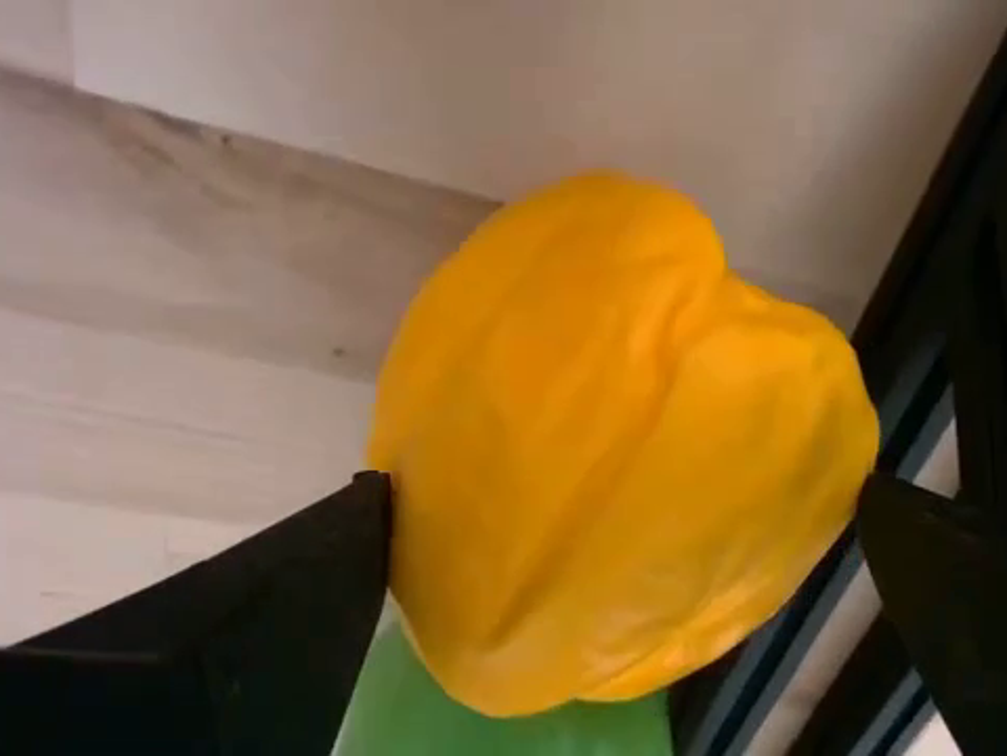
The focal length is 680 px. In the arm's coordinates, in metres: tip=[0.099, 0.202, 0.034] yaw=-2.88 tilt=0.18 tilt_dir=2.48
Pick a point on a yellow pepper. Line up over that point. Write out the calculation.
Yellow pepper: pixel (619, 429)
Where the gripper would land: (642, 498)
Gap right in the image ≈ -0.006 m
Gap up in the image ≈ 0.019 m
Image right, in the arm's axes = (cos(yaw), sin(yaw)) = (cos(-2.88), sin(-2.88)) = (-0.966, -0.259)
Image up, in the arm's axes = (-sin(yaw), cos(yaw)) = (0.259, -0.966)
Move = gap right × image right + gap up × image up = -0.006 × (-0.966, -0.259) + 0.019 × (0.259, -0.966) = (0.011, -0.017) m
Target = tip + move = (0.099, 0.202) + (0.011, -0.017) = (0.110, 0.185) m
Distance to move = √(0.011² + (-0.017)²) = 0.02025 m
Already lined up (within 0.02 m)? 0.02025 ≥ 0.02, so no
